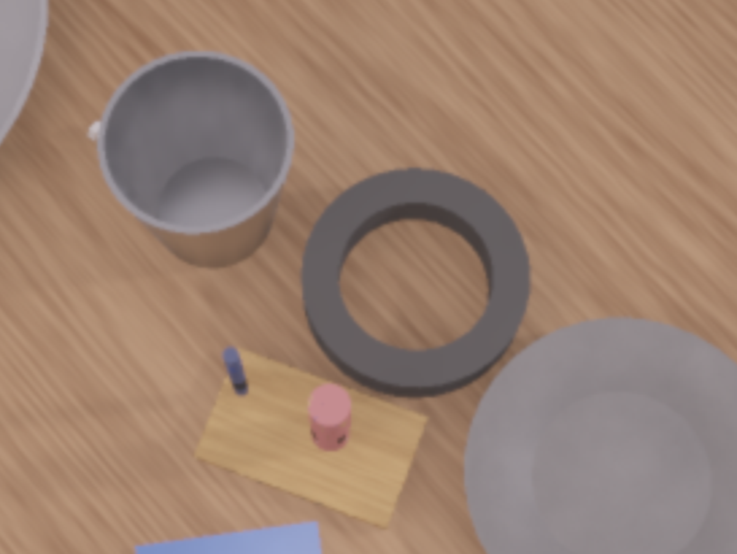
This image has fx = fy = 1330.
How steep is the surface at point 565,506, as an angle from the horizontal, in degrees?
Approx. 0 degrees.

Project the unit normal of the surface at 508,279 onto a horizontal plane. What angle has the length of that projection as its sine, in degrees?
Approx. 1 degree.

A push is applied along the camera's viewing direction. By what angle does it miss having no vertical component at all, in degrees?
Approx. 72 degrees.

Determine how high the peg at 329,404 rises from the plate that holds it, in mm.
Approx. 61 mm.

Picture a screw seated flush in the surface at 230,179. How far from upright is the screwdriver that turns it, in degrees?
Approx. 1 degree.

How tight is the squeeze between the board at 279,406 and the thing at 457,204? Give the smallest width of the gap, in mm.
Approx. 5 mm.

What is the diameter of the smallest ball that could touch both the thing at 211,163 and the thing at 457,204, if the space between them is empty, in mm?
Approx. 20 mm.

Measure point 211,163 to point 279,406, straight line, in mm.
Approx. 135 mm.

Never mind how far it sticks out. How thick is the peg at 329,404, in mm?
Approx. 19 mm.

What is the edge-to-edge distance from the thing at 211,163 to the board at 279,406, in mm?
Approx. 43 mm.

